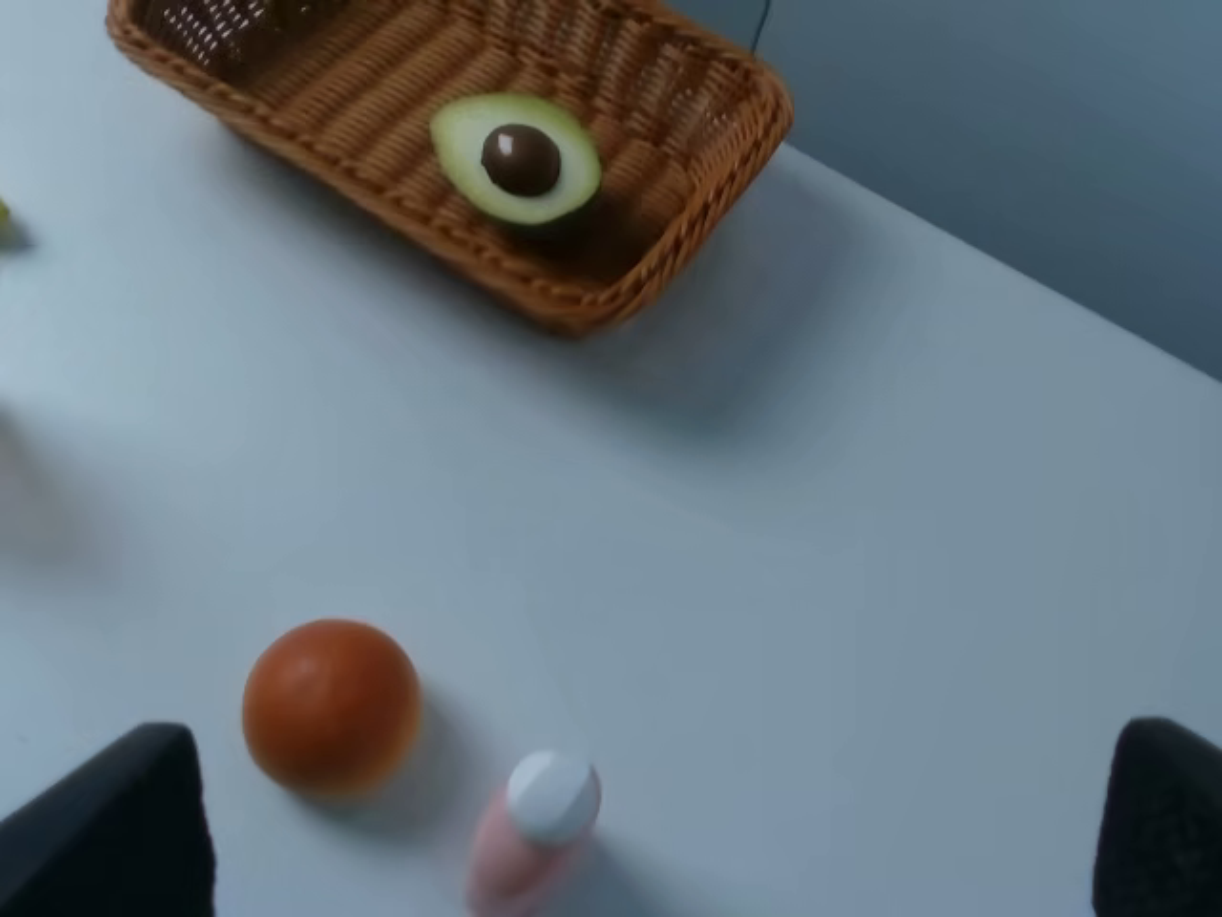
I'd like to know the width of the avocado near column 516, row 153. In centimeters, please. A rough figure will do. 7 centimeters.
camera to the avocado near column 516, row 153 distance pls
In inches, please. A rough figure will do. 21 inches.
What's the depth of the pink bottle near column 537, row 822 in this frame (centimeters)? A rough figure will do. 35 centimeters.
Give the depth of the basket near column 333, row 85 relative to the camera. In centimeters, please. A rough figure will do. 60 centimeters.
